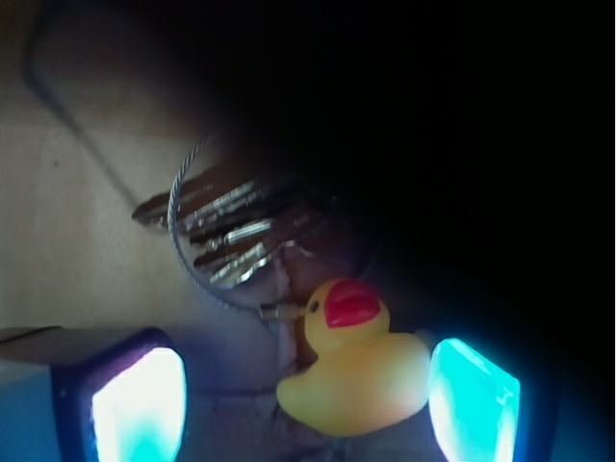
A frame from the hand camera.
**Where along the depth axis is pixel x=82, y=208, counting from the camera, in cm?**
I'd estimate 7.6 centimeters.

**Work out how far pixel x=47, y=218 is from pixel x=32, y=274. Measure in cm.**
Approximately 1.4 centimeters.

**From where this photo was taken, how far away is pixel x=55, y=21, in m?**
Roughly 0.076 meters from the viewpoint.

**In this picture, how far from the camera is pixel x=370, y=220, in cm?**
It's 8.4 centimeters away.

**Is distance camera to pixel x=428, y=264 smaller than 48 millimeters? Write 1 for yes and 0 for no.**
0

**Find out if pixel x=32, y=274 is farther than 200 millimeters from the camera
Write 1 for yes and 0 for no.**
0

